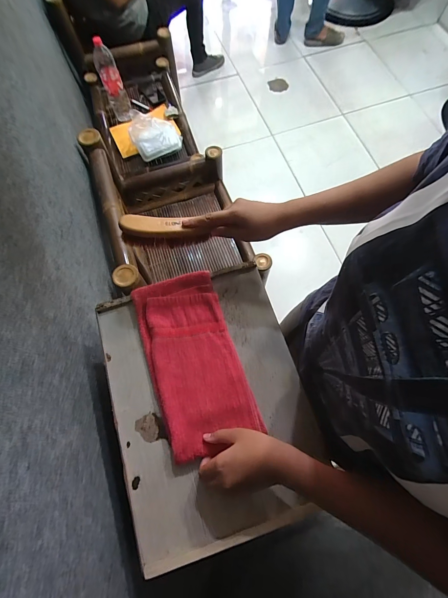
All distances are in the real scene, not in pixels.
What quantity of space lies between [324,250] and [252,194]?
68.2cm

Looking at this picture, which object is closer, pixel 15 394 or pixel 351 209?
pixel 15 394

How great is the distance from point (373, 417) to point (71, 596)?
354mm

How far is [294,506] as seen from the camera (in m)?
0.41

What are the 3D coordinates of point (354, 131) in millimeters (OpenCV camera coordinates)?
(780, -996, 1722)

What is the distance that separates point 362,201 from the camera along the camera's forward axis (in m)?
0.41

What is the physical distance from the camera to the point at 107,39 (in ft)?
4.55

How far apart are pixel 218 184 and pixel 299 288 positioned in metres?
0.66

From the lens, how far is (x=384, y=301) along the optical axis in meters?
0.23

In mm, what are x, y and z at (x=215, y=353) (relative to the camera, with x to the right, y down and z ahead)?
(-14, 89, 472)

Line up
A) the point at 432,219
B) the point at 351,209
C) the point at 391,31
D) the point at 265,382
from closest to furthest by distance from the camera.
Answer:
the point at 432,219 → the point at 351,209 → the point at 265,382 → the point at 391,31

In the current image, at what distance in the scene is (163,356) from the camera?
0.47m

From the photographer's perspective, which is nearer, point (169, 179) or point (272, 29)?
point (169, 179)

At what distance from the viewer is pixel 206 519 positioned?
407 millimetres

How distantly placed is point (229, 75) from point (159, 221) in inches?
75.14

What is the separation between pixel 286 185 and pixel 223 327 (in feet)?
5.05

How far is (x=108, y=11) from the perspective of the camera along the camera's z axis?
1271 millimetres

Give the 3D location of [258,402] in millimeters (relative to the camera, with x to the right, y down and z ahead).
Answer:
(55, 165, 463)

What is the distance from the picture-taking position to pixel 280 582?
60.3cm

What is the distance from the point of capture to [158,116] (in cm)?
125.6

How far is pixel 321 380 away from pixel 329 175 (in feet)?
5.78

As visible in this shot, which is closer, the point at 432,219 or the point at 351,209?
the point at 432,219

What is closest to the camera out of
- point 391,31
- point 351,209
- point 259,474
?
point 259,474
